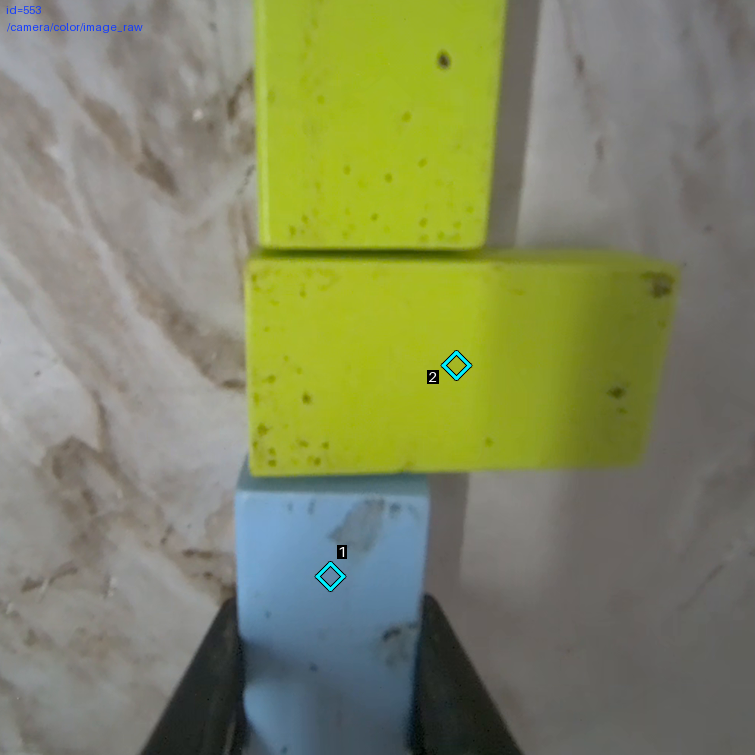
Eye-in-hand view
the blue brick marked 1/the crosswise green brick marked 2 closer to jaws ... the blue brick
